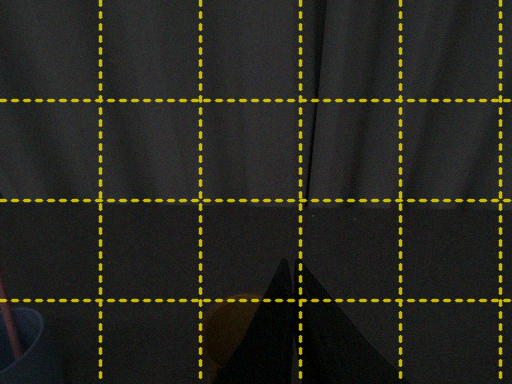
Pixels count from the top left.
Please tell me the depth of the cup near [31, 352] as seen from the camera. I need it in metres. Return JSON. {"result_m": 0.278}
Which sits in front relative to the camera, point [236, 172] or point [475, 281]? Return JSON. {"result": "point [475, 281]"}
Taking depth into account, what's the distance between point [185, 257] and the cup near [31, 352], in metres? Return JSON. {"result_m": 0.279}
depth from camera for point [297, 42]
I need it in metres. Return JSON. {"result_m": 0.502}
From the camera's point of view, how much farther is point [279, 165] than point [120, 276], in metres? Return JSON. {"result_m": 0.114}
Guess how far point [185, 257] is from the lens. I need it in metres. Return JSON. {"result_m": 0.544}
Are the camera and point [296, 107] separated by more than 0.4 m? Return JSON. {"result": true}
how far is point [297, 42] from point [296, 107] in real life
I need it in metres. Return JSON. {"result_m": 0.104}
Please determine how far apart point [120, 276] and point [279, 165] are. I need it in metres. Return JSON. {"result_m": 0.345}
